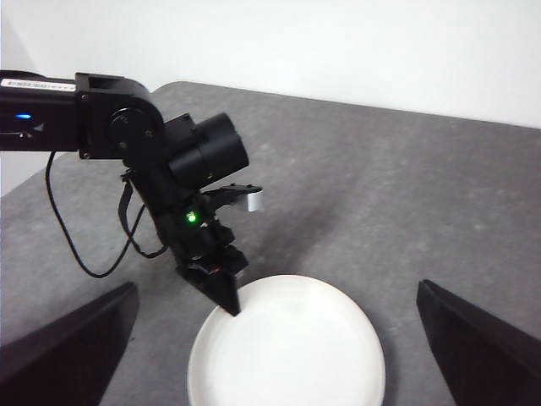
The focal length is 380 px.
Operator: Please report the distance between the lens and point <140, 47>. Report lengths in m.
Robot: Somewhere near 1.027 metres.
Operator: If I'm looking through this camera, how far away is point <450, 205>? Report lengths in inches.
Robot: Point <450, 205> sits about 23.0 inches away.
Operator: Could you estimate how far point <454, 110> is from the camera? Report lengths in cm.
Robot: Maybe 75.1 centimetres.
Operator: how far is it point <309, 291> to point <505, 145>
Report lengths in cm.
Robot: It's about 45.6 centimetres.
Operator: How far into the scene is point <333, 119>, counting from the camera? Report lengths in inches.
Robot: Point <333, 119> sits about 31.6 inches away.
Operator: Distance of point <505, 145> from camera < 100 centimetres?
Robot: Yes
